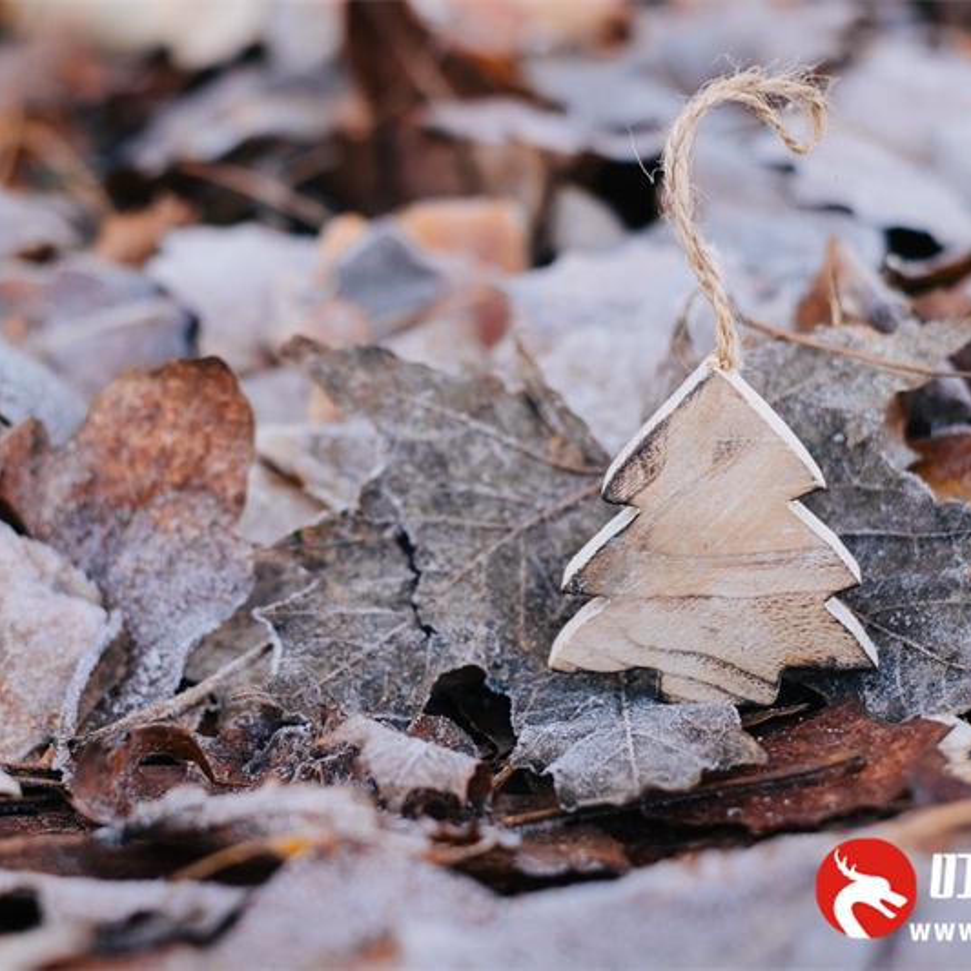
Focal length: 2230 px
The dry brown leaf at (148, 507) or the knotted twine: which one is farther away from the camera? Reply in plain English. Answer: Of the dry brown leaf at (148, 507) and the knotted twine, the one farther from the camera is the dry brown leaf.
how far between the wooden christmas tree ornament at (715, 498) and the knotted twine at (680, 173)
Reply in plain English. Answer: As the crow flies, the wooden christmas tree ornament at (715, 498) to the knotted twine at (680, 173) is 5.5 cm.
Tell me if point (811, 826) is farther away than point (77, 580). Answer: No
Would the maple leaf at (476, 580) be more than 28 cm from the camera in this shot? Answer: Yes
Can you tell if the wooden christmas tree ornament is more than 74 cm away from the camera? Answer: No
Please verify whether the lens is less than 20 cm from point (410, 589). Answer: No
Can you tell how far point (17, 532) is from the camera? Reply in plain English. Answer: In camera coordinates, point (17, 532) has a depth of 43.8 cm.
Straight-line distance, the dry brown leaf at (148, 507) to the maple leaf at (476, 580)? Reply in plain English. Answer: The dry brown leaf at (148, 507) and the maple leaf at (476, 580) are 7.1 cm apart.
